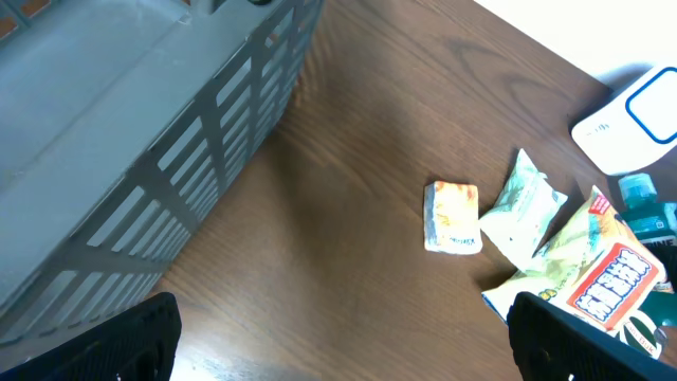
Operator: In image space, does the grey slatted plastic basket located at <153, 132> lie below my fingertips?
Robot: no
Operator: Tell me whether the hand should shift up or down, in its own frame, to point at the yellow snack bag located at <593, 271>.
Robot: down
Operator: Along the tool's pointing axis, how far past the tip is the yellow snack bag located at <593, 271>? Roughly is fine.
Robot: 8 inches
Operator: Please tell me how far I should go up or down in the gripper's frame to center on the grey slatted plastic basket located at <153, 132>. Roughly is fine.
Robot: 2 inches up
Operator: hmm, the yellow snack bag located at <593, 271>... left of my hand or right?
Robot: right
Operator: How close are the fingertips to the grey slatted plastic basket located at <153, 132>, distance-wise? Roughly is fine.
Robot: 3 inches
